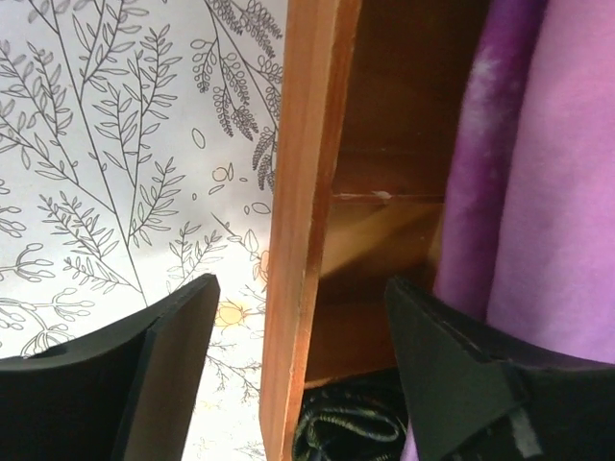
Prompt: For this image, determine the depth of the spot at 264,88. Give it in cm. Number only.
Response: 14.0

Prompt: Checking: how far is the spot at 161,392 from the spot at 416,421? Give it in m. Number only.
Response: 0.075

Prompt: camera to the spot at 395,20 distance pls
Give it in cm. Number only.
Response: 14.0

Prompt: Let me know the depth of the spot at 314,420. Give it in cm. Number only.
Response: 15.3

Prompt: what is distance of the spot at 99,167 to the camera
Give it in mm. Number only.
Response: 137

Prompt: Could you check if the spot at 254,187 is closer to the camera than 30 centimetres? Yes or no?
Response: yes

